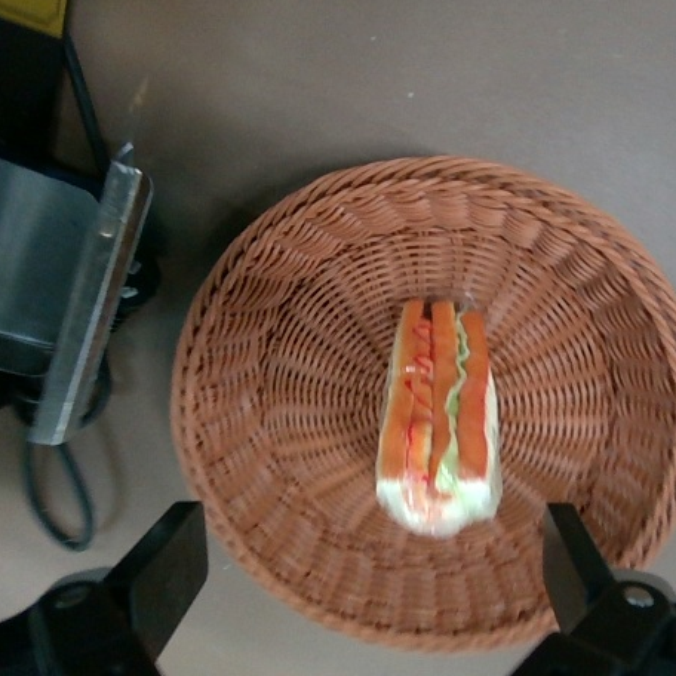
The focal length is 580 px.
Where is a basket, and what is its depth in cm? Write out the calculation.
Position in the image: (286, 350)
Edges: (227, 547), (646, 254)
Size in pixels = √((646 - 227)² + (547 - 254)²) = 511 px
True size ≈ 28.9 cm
Depth = focal length × true size / size in pixels = 580 × 28.9 / 511 = 32.8 cm
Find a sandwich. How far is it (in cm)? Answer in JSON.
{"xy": [441, 411], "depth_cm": 26.2}
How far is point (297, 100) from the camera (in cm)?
32.6
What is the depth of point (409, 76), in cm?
32.0
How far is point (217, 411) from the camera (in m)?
0.337
